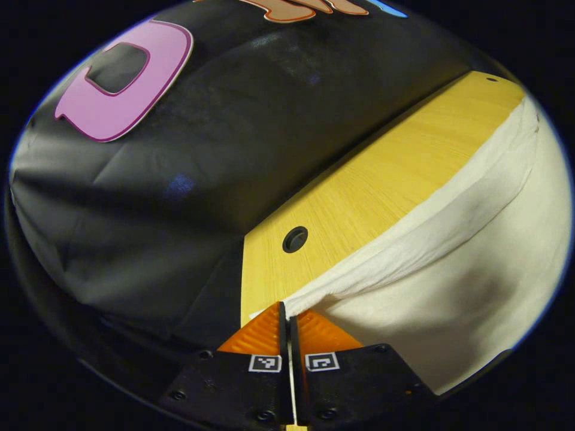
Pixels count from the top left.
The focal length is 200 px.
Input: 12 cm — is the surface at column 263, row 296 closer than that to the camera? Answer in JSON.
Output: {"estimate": false}
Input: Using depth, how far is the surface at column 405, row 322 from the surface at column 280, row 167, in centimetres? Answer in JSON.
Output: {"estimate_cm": 32.8}
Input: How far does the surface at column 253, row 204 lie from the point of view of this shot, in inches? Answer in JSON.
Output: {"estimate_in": 15.4}
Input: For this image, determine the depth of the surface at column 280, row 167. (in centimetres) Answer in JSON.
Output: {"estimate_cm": 34.6}
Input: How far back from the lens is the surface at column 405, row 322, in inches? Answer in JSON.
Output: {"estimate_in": 4.7}
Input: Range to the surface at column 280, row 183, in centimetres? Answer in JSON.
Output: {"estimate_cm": 37.3}
